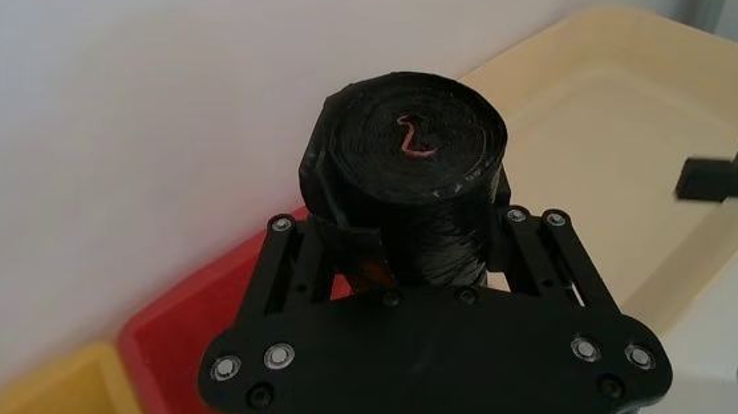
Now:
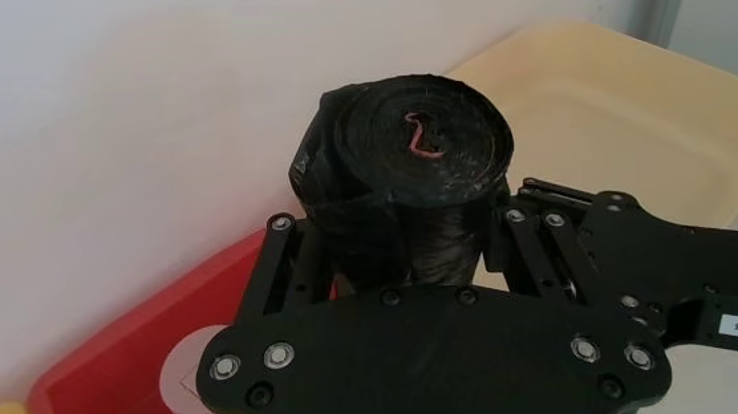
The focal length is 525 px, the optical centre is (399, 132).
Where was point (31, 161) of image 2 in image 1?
[128, 122]
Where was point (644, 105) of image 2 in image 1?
[688, 93]
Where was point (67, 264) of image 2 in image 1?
[152, 220]
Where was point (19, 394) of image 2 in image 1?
[110, 335]
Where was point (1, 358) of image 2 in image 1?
[97, 301]
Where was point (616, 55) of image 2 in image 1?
[661, 42]
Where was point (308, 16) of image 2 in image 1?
out of view
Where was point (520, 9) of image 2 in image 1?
out of view
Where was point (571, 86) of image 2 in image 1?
[614, 74]
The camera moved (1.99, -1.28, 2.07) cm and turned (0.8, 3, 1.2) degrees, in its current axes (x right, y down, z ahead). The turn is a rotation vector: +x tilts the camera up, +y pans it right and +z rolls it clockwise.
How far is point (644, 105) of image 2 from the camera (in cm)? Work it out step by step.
Same point in image 1: (688, 93)
Lens distortion: small
With the camera's turn undone = (688, 93) rotated by (-0.8, -3, -1.2) degrees = (652, 96)
Disparity in y = 96 - 105 = -9 px, too small to triangulate
Depth ~ 59.0 cm
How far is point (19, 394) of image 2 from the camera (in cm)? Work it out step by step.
Same point in image 1: (110, 335)
Lens distortion: small
With the camera's turn undone = (110, 335) rotated by (-0.8, -3, -1.2) degrees = (76, 356)
Disparity in x = 76 - 19 = 57 px
Pixels from centre = 76 - 399 = -323 px
Depth = (focal length * move right - pixels from centre * move ahead) / disparity = (525 * 1.99 - (-323) * 2.07) / 57 = (1044.75 - (-668.61)) / 57 = 1713.36 / 57 = 30.1 cm
